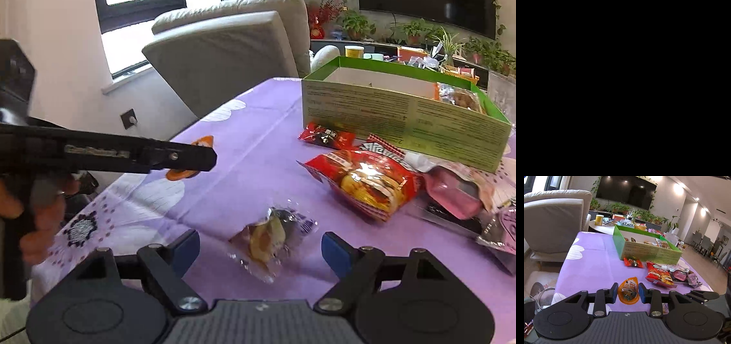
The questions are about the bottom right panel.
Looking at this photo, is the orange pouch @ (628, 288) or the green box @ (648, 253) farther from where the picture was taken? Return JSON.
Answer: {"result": "green box"}
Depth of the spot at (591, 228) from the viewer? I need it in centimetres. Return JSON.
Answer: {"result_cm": 88.0}
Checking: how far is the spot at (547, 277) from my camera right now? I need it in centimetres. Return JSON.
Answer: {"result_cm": 69.0}
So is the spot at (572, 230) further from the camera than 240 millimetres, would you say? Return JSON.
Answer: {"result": true}
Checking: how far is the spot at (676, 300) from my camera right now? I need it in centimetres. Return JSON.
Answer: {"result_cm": 7.4}
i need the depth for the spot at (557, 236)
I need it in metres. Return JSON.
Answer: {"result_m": 0.557}
